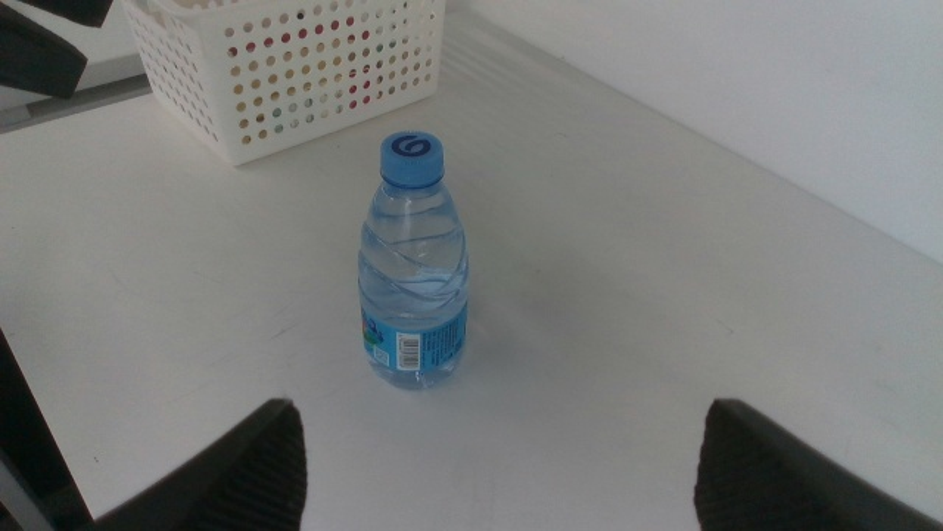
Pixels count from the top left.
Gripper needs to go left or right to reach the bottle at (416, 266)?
Left
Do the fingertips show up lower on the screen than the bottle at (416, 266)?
Yes
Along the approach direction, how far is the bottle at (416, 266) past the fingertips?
About 22.7 centimetres
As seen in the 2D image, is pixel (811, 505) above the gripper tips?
No
